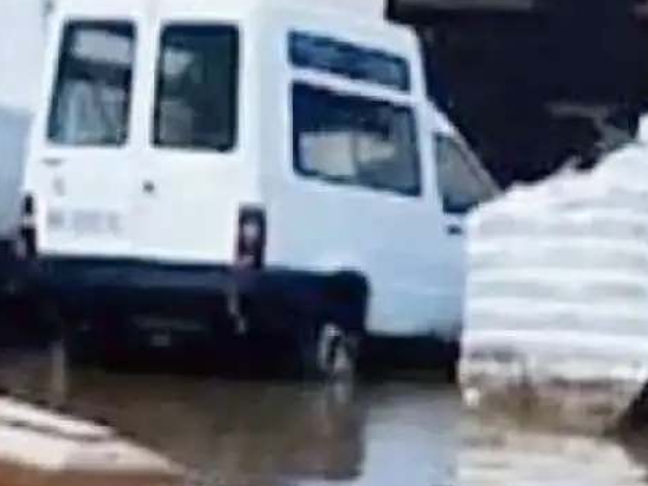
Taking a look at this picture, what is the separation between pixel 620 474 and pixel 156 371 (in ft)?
17.0

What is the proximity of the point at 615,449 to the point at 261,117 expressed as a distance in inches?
139

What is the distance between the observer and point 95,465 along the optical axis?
1110 centimetres

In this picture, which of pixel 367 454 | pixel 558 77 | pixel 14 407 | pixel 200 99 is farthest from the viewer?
pixel 558 77

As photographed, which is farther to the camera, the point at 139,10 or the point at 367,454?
the point at 139,10

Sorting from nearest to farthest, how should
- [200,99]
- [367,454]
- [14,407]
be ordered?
[14,407]
[367,454]
[200,99]

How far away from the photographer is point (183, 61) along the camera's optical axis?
68.7ft

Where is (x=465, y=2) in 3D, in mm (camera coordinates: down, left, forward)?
(-1742, -1024, 26975)

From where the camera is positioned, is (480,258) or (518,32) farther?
(518,32)

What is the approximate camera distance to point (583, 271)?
19.4 meters

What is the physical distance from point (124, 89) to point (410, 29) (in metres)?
5.01

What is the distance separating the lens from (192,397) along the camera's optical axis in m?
19.8

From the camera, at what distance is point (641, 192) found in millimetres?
19464

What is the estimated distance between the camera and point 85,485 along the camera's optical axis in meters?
11.1

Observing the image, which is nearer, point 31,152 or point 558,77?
point 31,152

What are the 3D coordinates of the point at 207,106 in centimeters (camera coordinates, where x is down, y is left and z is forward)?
(-76, 65, 2080)

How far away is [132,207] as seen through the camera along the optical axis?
68.5ft

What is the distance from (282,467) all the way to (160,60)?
5.13 meters

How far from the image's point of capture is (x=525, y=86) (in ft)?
88.0

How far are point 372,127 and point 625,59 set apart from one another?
516 centimetres

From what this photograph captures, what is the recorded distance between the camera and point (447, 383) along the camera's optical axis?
21807 mm

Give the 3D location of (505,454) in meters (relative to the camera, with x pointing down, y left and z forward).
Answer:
(0.99, -0.85, 17.44)

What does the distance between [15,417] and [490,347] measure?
813 cm
